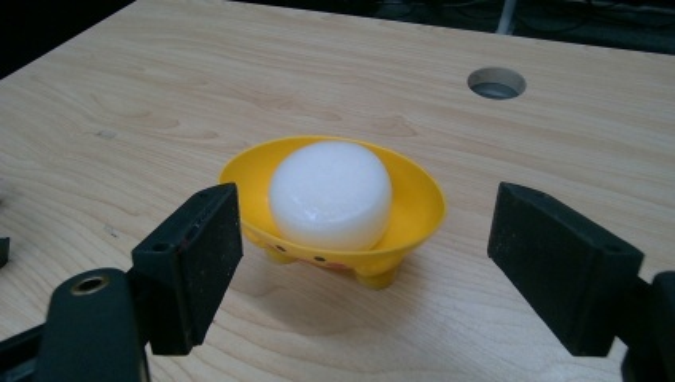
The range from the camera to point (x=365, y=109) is 31.3 centimetres.
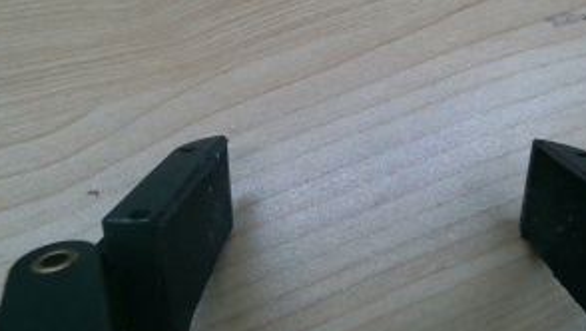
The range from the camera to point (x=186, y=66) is 13.3 centimetres.
